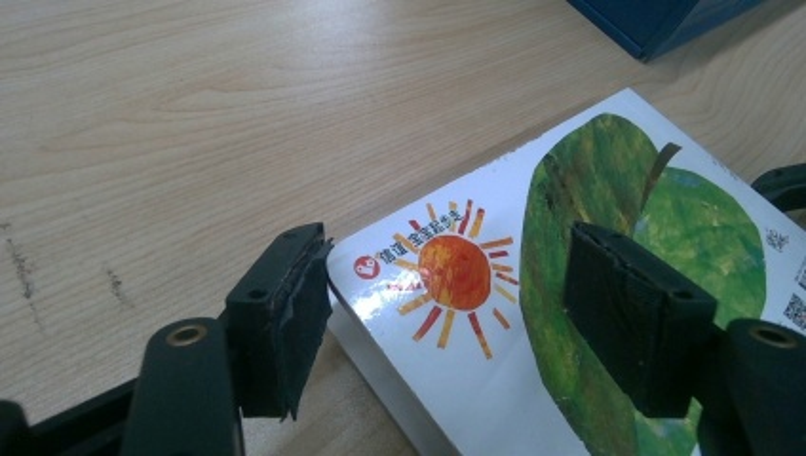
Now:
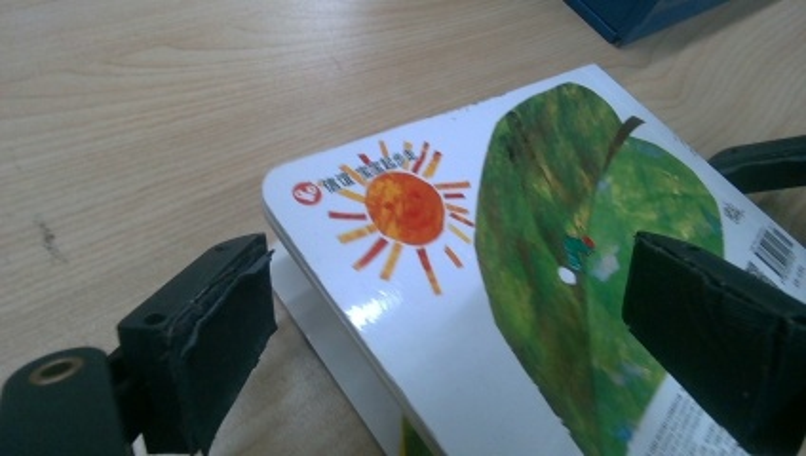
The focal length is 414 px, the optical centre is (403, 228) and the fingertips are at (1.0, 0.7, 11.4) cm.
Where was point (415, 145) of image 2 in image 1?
[459, 204]
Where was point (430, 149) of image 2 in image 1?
[474, 206]
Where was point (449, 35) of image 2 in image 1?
[477, 61]
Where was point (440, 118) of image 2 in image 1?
[481, 171]
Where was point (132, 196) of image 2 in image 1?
[188, 240]
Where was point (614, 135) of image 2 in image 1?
[651, 168]
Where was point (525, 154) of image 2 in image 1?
[563, 201]
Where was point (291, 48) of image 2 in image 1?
[327, 83]
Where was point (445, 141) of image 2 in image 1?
[487, 196]
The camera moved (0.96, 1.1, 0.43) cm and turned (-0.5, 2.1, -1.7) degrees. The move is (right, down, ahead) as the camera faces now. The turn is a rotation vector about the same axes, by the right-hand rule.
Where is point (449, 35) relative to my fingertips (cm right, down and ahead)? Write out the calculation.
Match in image 1: (477, 61)
Lens distortion: small
With the camera's turn undone = (477, 61) rotated by (0.5, -2.1, 1.7) degrees = (467, 60)
Disparity in y = 60 - 35 = 25 px
Pixels from centre = 60 - 228 = -168 px
Depth = (focal length * move down - pixels from centre * move ahead) / disparity = (414 * 1.1 - (-168) * 0.43) / 25 = (455.4 - (-72.24)) / 25 = 527.64 / 25 = 21.1 cm
Right of the camera = (x - centre x) * depth / focal length = (449 - 403) * 21.1 / 414 = 2.3 cm
Down from the camera = (y - centre y) * depth / focal length = (35 - 228) * 21.1 / 414 = -9.8 cm
From the fingertips = (right, down, depth) - fingertips = (2.3, -9.8, 21.1) - (1.0, 0.7, 11.4) = (1.3, -10.5, 9.7) cm
Between the fingers? no
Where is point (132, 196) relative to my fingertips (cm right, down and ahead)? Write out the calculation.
Match in image 1: (188, 240)
Lens distortion: small
With the camera's turn undone = (188, 240) rotated by (0.5, -2.1, 1.7) degrees = (168, 230)
Disparity in x = 168 - 132 = 36 px
Pixels from centre = 168 - 403 = -235 px
Depth = (focal length * move right - pixels from centre * move ahead) / disparity = (414 * 0.96 - (-235) * 0.43) / 36 = (397.44 - (-101.05)) / 36 = 498.49 / 36 = 13.8 cm
Right of the camera = (x - centre x) * depth / focal length = (132 - 403) * 13.8 / 414 = -9.0 cm
Down from the camera = (y - centre y) * depth / focal length = (196 - 228) * 13.8 / 414 = -1.1 cm
From the fingertips = (right, down, depth) - fingertips = (-9.0, -1.1, 13.8) - (1.0, 0.7, 11.4) = (-10.0, -1.8, 2.4) cm
Between the fingers? no
